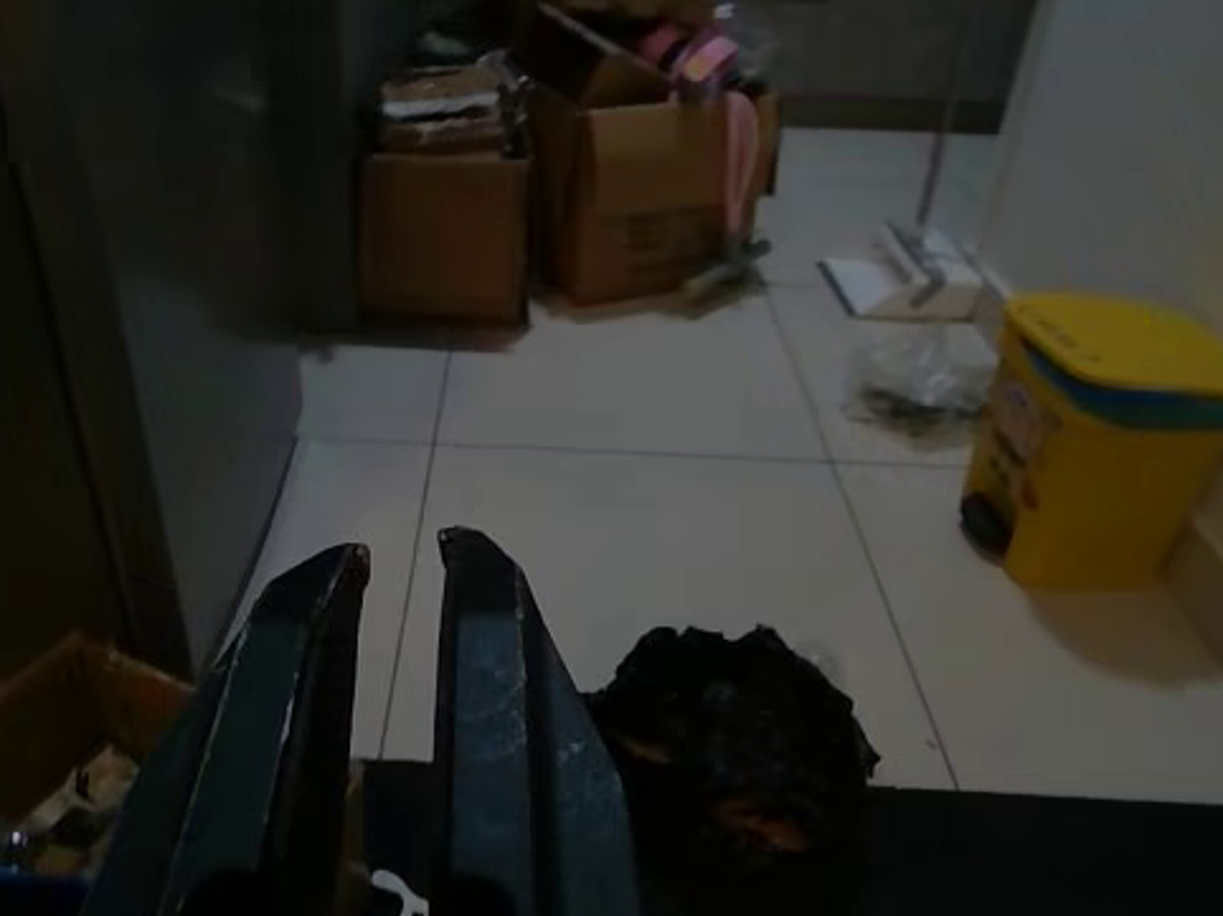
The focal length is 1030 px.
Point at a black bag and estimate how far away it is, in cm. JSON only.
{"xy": [729, 726], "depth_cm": 96.5}
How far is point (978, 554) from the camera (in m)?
1.306
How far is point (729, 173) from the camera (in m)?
1.782
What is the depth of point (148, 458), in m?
0.890
